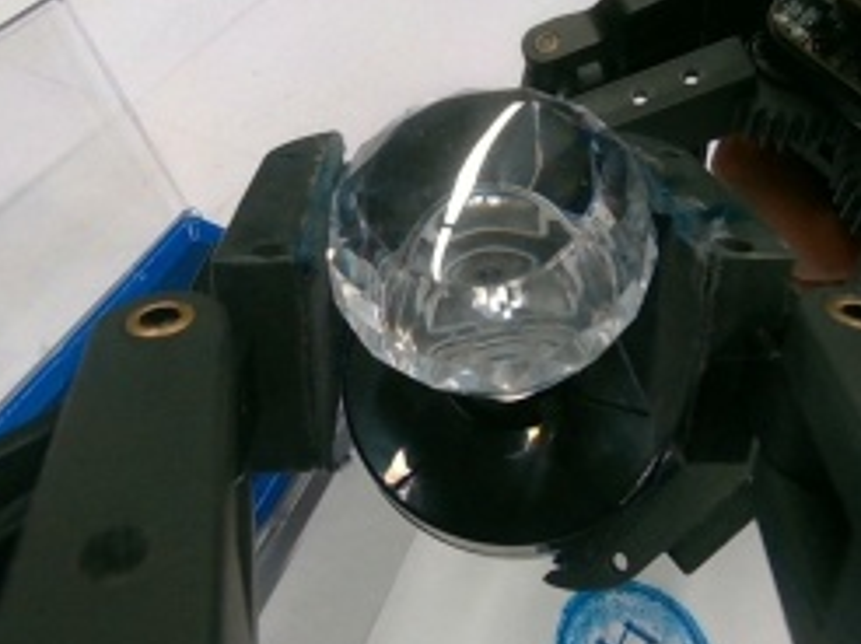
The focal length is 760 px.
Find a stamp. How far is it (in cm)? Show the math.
Location: (628, 628)
Opposite edges: (558, 626), (698, 626)
Span in the image = 698 - 558 = 140 px
Physical span ≈ 3.9 cm
Distance from the camera = focal length × physical span / span in the image = 760 × 3.9 / 140 = 21.2 cm
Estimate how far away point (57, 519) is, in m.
0.054
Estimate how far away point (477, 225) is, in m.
0.083
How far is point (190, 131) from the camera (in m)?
0.323
